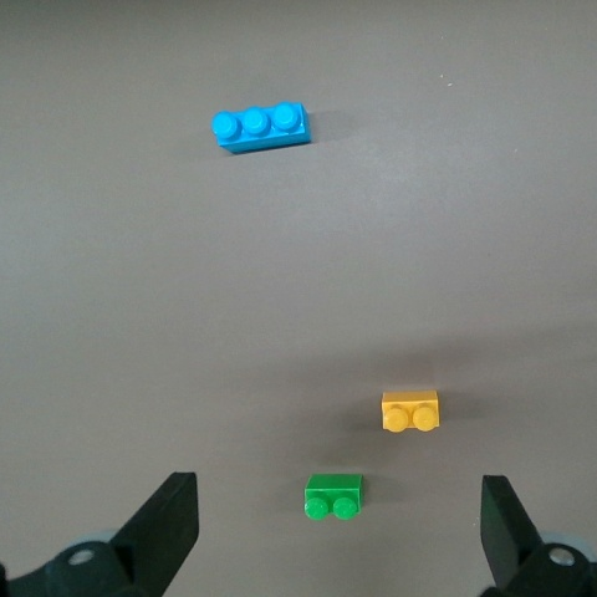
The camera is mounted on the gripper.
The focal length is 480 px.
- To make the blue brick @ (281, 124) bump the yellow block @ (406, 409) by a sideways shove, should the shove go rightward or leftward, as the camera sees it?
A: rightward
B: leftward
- A
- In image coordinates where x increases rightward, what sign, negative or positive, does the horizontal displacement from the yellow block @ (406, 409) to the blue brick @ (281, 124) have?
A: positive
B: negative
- B
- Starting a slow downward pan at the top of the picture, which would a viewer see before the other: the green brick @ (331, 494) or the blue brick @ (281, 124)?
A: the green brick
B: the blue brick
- B
